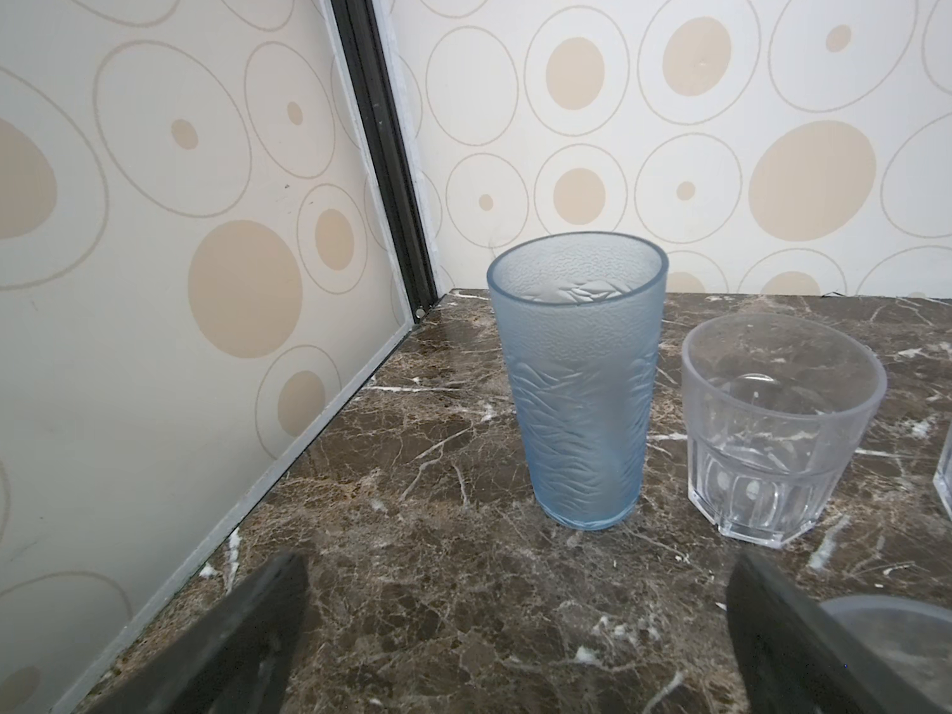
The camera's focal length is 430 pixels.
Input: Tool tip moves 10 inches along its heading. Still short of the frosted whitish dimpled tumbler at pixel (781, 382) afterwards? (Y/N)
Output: N
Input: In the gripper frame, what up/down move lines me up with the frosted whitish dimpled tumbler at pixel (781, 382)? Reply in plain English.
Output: The TCP, moving up or down in the tool frame to center on the frosted whitish dimpled tumbler at pixel (781, 382), needs to go 1.8 inches down.
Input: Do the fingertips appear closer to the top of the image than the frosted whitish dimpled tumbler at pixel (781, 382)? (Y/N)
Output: N.
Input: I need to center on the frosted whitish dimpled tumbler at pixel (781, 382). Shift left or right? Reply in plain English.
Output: It's right for the frosted whitish dimpled tumbler at pixel (781, 382).
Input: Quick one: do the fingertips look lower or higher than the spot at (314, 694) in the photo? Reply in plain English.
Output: In the photo, the fingertips appear higher than the spot at (314, 694).
